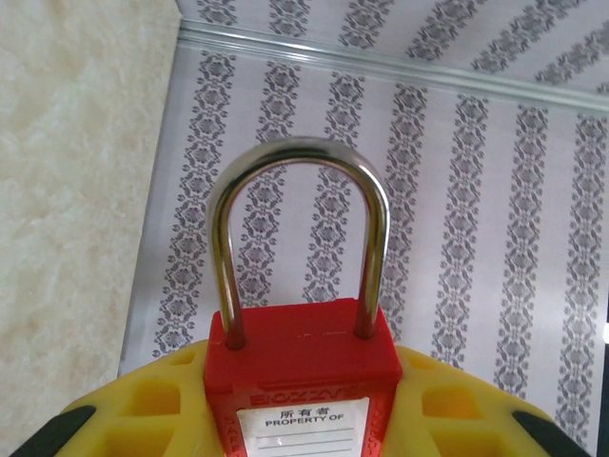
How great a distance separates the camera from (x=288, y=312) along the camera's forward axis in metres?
0.084

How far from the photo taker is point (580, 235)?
0.779m

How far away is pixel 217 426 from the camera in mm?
59

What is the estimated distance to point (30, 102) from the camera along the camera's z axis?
12.91 inches

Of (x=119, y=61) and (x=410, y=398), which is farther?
(x=119, y=61)

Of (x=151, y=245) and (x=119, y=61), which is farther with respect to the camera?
(x=151, y=245)

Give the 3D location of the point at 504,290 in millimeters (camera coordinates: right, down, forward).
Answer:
(423, 121, 760)

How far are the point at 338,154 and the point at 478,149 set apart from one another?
2.693 ft

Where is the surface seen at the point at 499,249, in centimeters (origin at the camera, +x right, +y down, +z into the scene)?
(41.3, 3.8, 76.5)

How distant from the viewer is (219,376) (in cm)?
7.1

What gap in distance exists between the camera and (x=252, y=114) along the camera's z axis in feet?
2.466

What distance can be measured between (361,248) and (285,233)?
0.499 feet

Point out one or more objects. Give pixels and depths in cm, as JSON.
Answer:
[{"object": "patterned wall", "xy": [476, 190], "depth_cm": 77.1}, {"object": "shackle", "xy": [300, 147], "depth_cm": 6.1}]

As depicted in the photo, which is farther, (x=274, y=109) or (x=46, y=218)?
(x=274, y=109)

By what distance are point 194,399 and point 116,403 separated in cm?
1.3

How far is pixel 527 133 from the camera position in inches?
30.94

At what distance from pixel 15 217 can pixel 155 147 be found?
1.192ft

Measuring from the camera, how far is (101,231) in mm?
501
